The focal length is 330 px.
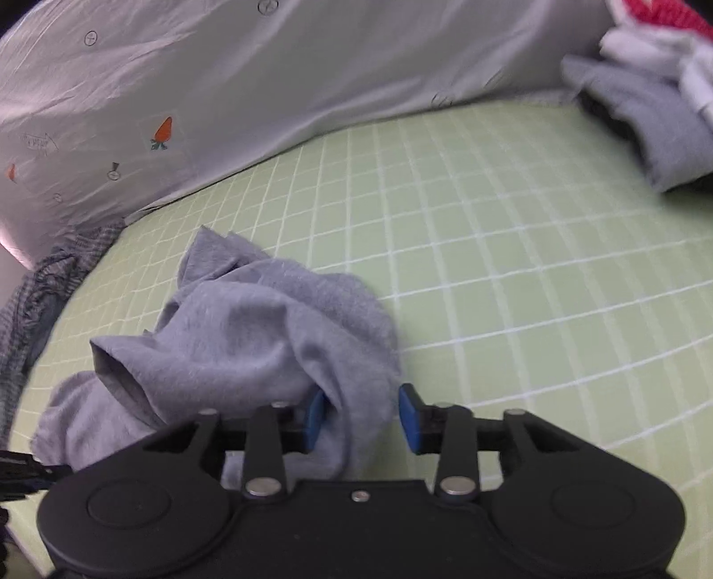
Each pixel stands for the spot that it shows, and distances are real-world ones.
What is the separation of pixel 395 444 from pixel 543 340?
133mm

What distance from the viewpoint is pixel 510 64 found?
0.336 meters

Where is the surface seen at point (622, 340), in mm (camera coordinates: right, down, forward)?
(202, 24, 201)

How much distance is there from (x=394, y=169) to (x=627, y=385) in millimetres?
341

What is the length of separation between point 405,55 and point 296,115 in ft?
0.611

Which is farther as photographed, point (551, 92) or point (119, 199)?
point (119, 199)

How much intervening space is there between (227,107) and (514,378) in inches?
20.15

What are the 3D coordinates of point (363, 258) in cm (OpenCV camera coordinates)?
(-0.1, -4.7, 30.5)

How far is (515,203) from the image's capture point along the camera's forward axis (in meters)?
0.306

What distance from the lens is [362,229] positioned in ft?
1.080

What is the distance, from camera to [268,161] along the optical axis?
0.473 meters

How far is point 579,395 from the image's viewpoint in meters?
0.190

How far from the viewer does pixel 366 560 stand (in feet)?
0.129

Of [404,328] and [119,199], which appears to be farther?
[119,199]

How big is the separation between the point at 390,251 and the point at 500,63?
1.103 ft

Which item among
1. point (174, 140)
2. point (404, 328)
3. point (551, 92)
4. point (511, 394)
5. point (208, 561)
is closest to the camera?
point (208, 561)

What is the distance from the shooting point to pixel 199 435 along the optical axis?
0.239 feet

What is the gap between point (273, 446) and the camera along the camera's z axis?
7.0 cm

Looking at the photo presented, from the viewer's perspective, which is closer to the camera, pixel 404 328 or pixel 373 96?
pixel 404 328

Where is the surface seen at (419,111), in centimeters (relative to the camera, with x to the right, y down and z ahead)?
(8.2, -29.9, 43.0)

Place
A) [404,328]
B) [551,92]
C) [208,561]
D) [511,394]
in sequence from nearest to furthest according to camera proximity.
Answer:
1. [208,561]
2. [511,394]
3. [404,328]
4. [551,92]

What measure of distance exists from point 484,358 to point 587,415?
8.8 centimetres

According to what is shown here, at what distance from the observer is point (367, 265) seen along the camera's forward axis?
29.8 centimetres
